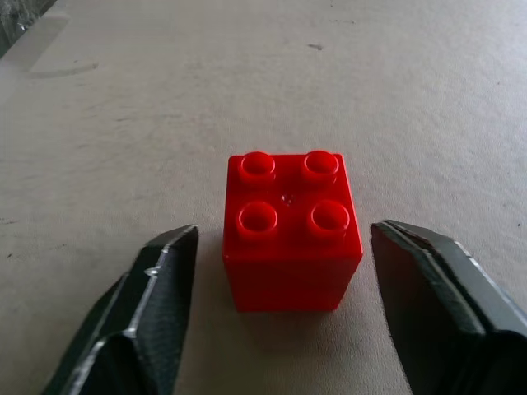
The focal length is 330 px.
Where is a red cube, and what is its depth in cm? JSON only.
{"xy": [293, 246], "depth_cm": 8.0}
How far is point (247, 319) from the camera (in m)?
0.097
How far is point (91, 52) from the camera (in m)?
0.199
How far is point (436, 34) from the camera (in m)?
0.198
